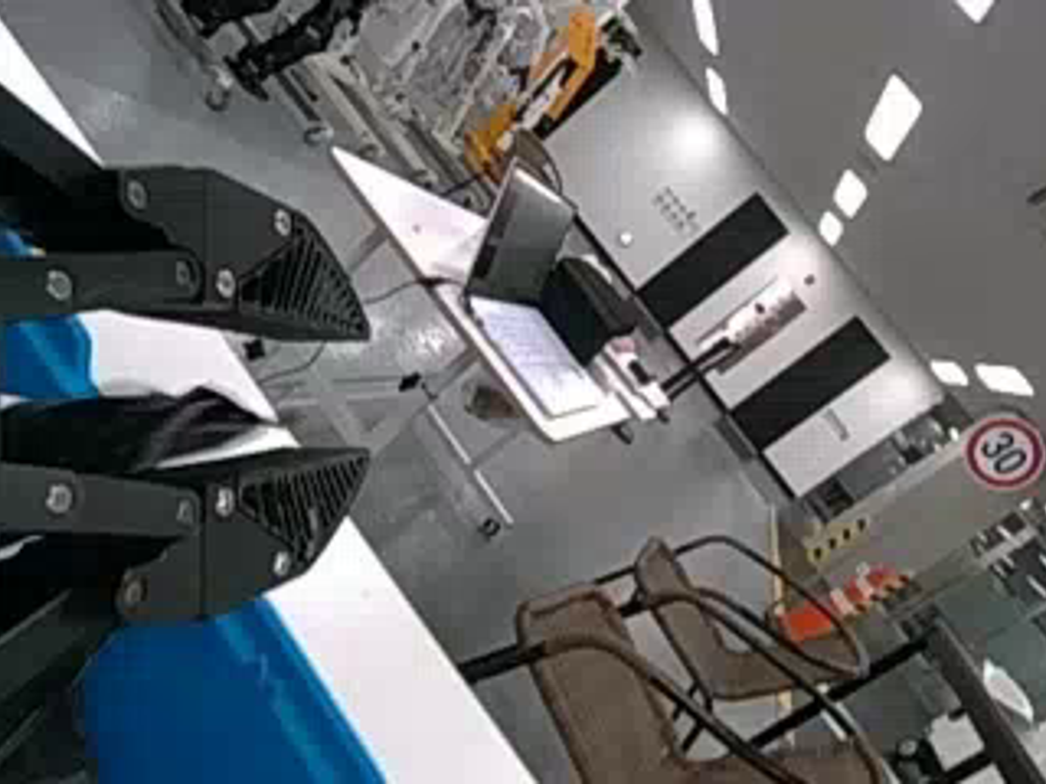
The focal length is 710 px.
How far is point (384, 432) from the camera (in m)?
1.224
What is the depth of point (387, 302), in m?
2.886
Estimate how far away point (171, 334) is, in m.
0.419
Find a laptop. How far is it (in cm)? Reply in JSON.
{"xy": [531, 217], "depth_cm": 123.8}
